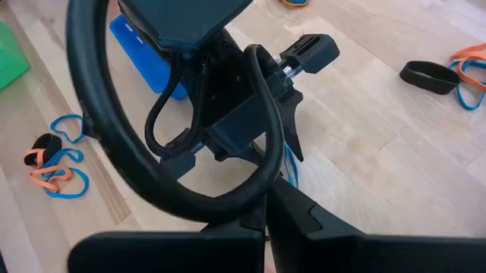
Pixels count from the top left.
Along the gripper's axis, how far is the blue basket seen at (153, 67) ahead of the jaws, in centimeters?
The blue basket seen at (153, 67): 23.1 cm.
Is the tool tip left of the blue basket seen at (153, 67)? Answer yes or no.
no
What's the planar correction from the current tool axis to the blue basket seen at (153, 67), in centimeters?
Move the gripper 12.8 cm to the left and 3.1 cm up.
